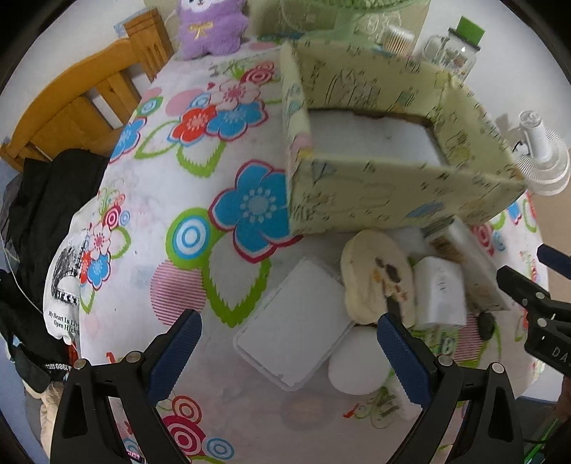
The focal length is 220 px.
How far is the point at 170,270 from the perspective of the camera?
173 mm

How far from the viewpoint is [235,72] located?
247mm

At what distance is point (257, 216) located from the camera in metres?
0.185

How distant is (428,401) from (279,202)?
0.580 feet

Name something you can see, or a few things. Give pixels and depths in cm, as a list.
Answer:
- flat white case (294, 336): 14.0 cm
- round cream compact (375, 277): 14.4 cm
- white charger block (441, 291): 13.8 cm
- flowered table (161, 200): 19.0 cm
- white round puck (357, 361): 13.8 cm
- patterned box (357, 200): 11.9 cm

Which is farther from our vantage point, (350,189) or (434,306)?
(434,306)

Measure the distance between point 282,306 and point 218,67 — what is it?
0.367 m

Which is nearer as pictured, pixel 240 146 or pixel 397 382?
pixel 397 382

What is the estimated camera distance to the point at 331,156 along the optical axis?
0.287 feet

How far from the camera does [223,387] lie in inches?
5.85

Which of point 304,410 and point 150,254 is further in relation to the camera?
point 150,254

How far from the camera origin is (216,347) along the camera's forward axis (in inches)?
6.20

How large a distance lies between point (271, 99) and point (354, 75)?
11.2cm

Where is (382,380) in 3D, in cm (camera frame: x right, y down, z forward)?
(7.1, 9.7, 13.1)

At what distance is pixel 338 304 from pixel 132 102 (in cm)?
66.1

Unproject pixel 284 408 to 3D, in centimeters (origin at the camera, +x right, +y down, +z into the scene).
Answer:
(-0.2, 13.0, 14.5)

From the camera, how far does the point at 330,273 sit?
15.6 centimetres

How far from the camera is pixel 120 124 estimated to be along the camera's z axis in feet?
1.438
